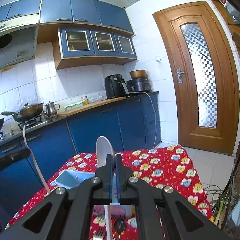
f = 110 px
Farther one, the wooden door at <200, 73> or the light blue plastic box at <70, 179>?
The wooden door
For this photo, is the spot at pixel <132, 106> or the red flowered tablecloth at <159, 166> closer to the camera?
The red flowered tablecloth at <159, 166>
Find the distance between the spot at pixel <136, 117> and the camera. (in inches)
50 in
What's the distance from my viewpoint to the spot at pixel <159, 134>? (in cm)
166 cm
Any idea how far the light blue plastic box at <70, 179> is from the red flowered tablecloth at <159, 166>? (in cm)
30 cm
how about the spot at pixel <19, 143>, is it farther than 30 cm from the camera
Yes
